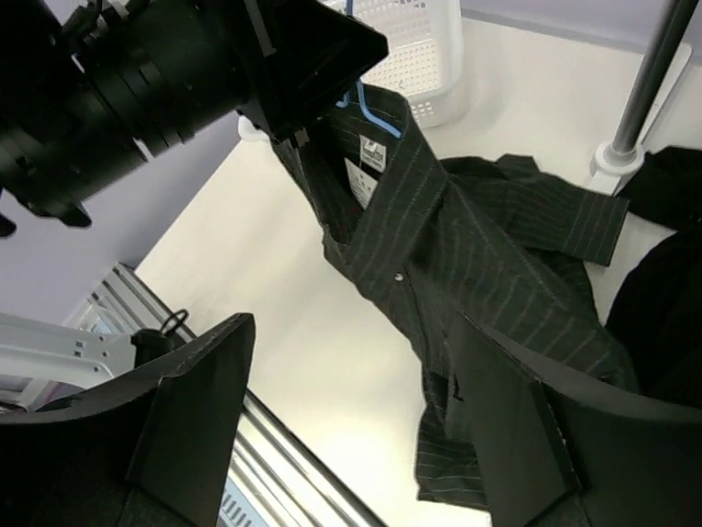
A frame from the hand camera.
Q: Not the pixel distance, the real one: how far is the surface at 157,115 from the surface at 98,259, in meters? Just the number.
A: 0.705
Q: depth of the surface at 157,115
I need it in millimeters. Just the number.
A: 182
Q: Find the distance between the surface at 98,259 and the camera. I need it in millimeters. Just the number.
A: 773
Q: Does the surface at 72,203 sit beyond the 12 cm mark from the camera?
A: Yes
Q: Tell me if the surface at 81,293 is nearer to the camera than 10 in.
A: No
